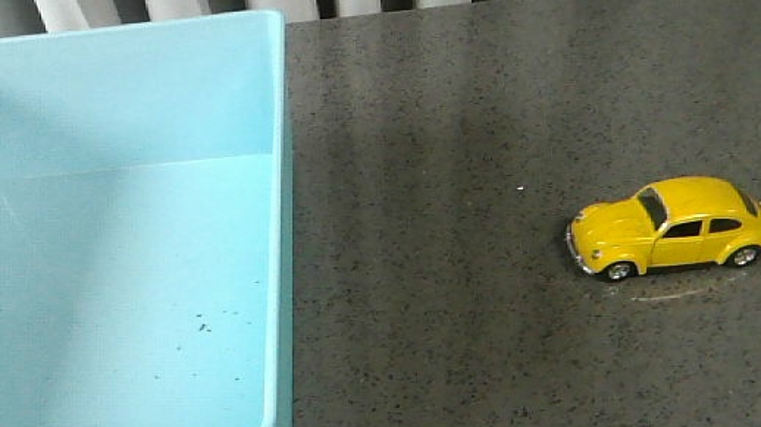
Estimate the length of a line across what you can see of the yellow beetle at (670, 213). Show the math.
Actual size ~ 4.7 cm
Edge pixels: (667, 180), (677, 264)
Size in the image = sqrt((677 - 667)**2 + (264 - 180)**2) = 85 px
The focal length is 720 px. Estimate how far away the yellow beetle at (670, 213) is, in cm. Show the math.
Distance = focal length * actual size / size in the image = 720 * 4.7 / 85 = 39.8 cm
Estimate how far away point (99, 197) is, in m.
0.507
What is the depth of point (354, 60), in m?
0.598
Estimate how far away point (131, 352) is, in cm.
40.5
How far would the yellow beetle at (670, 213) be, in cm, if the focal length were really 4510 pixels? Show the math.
Distance = focal length * actual size / size in the image = 4510 * 4.7 / 85 = 249.4 cm
